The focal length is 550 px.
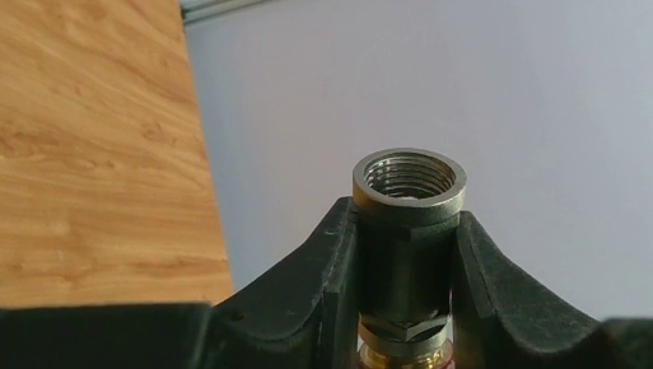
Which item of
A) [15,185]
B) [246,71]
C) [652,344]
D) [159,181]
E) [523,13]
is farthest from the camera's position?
[246,71]

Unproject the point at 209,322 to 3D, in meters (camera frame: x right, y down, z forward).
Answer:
(-0.008, 0.010, 0.042)

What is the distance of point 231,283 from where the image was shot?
0.86m

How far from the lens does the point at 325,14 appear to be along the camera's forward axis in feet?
3.18

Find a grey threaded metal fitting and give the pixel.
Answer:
(410, 192)

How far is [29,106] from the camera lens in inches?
20.94

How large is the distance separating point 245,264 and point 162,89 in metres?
0.31

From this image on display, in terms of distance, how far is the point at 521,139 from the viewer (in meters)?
0.86

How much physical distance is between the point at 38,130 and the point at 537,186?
672 mm

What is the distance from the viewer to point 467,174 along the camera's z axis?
87.5cm

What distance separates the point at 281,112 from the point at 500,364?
3.007 ft

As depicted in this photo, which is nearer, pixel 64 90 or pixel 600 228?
pixel 64 90

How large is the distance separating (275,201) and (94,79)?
375 millimetres

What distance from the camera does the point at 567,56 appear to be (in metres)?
0.85

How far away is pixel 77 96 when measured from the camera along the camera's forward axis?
60.4cm

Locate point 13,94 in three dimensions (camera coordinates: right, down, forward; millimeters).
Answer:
(-267, -79, 514)

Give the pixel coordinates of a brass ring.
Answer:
(407, 355)

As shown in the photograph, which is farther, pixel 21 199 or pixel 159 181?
pixel 159 181

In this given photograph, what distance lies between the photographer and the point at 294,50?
3.194 ft
